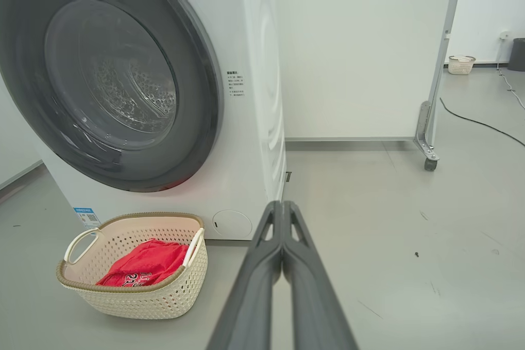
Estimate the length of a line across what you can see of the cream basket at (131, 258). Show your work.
Real size ≈ 25.3 cm
Edges: (131, 214), (131, 318)
Size in pixels = 318 - 214 = 104 px
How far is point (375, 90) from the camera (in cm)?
97.1
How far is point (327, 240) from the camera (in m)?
0.72
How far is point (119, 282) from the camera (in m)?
0.54
